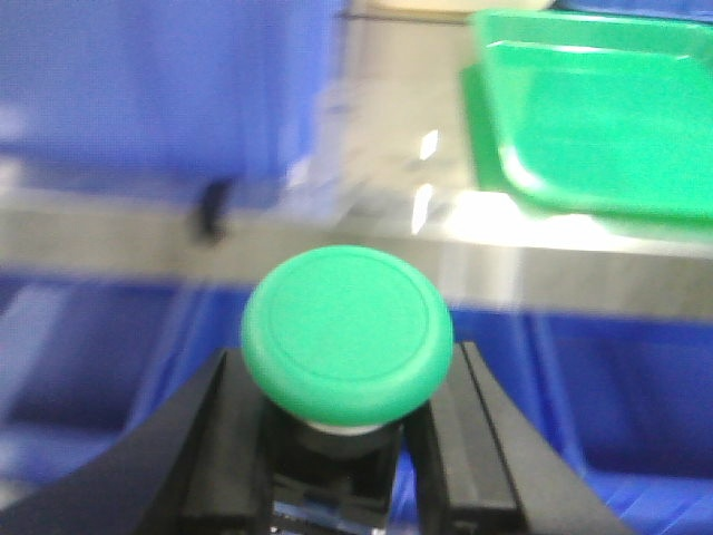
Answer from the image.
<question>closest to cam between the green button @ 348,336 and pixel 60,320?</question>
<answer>The green button @ 348,336.</answer>
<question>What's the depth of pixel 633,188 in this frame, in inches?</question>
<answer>~15.4in.</answer>
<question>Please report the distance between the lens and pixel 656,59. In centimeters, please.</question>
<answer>~56.2cm.</answer>
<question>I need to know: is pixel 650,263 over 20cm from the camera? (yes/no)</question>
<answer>Yes.</answer>
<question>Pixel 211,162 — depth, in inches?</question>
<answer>~13.6in.</answer>
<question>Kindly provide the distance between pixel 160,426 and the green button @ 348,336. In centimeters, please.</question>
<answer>~3.1cm.</answer>
